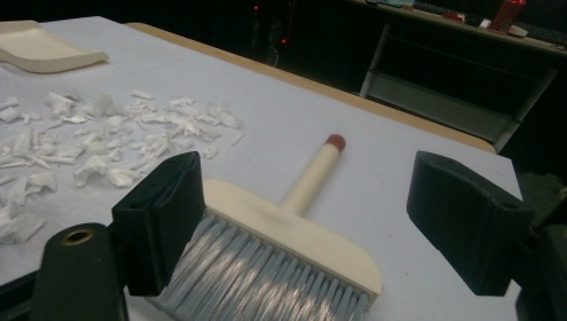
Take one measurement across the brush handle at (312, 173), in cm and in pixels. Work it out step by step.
True span ≈ 2.1 cm
Edge pixels: (306, 169), (324, 181)
Span in pixels = √((324 - 306)² + (181 - 169)²) = 22 px
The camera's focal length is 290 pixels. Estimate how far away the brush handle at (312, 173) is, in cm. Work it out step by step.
Depth = focal length × true span / span in pixels = 290 × 2.1 / 22 = 27.7 cm
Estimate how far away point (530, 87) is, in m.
1.368
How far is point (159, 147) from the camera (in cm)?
29.5
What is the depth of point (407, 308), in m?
0.203
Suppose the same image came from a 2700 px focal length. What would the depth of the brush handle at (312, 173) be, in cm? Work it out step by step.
Depth = focal length × true span / span in pixels = 2700 × 2.1 / 22 = 257.7 cm
